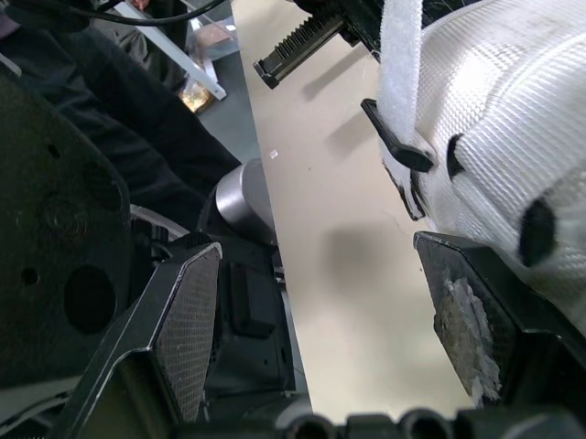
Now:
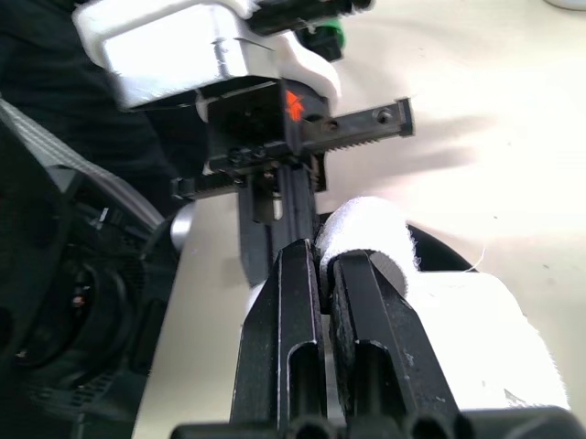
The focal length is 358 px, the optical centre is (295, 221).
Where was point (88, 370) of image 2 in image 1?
hidden
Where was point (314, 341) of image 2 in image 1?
on the gripper
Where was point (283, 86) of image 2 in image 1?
out of view
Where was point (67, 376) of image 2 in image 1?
hidden
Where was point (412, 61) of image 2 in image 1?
out of view
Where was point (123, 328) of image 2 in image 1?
hidden
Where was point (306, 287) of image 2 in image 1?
on the gripper
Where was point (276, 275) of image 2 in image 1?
on the gripper
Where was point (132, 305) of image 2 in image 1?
hidden
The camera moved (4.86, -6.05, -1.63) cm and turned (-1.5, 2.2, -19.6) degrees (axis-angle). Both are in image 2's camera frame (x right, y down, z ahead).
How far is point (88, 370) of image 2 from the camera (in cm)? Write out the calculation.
In image 1: hidden, so can't triangulate
Estimated depth ≈ 25.5 cm
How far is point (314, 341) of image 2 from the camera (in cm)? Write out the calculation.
In image 1: it moves with the camera, so can't triangulate
Estimated depth ≈ 6.2 cm
